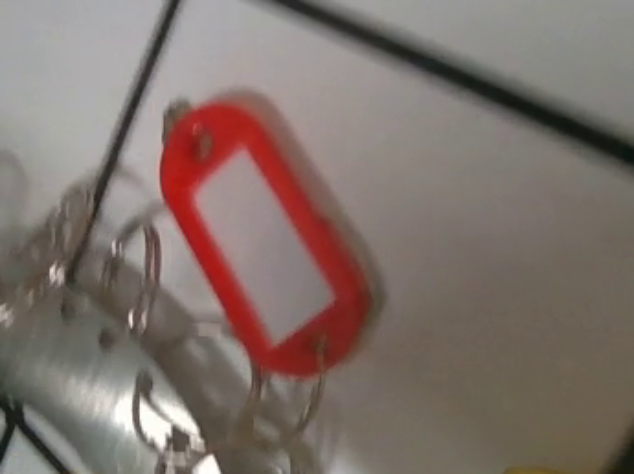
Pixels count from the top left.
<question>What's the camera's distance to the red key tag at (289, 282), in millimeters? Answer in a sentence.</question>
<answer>The red key tag at (289, 282) lies at roughly 116 millimeters from the camera.</answer>
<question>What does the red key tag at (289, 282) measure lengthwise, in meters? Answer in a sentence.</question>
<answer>Measured end to end, the red key tag at (289, 282) is approximately 0.049 meters.</answer>
